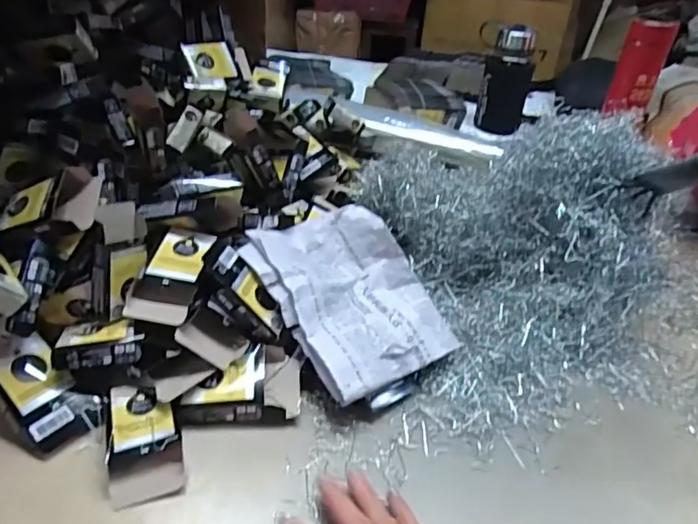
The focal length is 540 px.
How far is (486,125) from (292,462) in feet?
2.434

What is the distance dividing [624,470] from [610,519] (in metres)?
0.052

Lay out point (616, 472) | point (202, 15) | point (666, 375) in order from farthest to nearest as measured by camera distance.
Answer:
point (202, 15) → point (666, 375) → point (616, 472)

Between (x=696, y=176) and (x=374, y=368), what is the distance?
32.9cm

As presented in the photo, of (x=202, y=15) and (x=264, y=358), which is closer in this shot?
(x=264, y=358)

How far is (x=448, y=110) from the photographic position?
35.58 inches

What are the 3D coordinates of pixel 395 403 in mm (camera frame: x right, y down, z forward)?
(42, 128, 485)

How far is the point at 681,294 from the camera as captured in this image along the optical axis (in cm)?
64.4

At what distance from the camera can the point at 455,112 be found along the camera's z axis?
35.60 inches

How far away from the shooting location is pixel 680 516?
0.423 m

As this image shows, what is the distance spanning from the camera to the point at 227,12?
2.443ft

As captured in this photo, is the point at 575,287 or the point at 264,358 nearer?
the point at 264,358

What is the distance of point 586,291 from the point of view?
0.555m

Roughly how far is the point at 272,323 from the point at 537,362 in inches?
10.28

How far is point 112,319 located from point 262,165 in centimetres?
24.3

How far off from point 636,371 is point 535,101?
2.434ft

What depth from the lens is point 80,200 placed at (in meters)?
0.468

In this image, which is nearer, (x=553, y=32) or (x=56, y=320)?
(x=56, y=320)

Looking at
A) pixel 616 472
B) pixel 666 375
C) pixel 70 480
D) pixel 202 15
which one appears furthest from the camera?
pixel 202 15

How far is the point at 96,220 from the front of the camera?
1.477 feet

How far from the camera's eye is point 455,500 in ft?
1.359

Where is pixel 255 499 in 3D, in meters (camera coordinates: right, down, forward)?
(-0.071, 0.179, 0.405)

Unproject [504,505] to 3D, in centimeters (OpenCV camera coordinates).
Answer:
(12.0, 18.7, 41.6)
